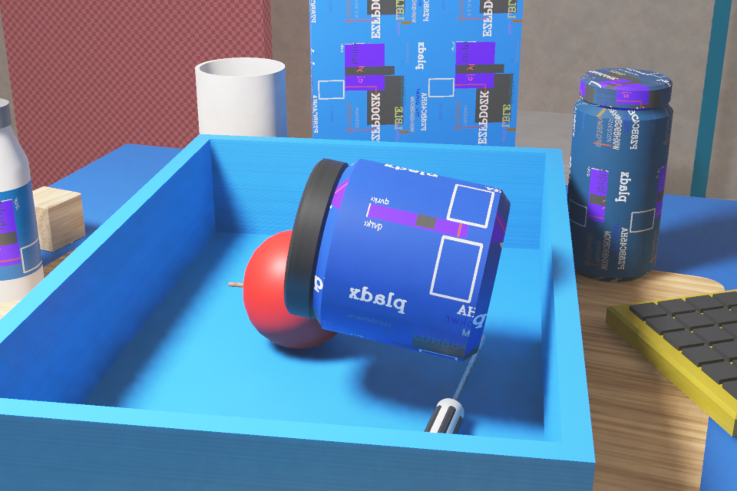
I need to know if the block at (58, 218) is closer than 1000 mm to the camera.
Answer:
yep
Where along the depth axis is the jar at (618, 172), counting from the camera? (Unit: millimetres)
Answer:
around 640 mm
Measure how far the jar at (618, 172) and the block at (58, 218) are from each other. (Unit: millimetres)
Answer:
around 389 mm
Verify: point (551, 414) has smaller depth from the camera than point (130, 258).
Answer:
yep
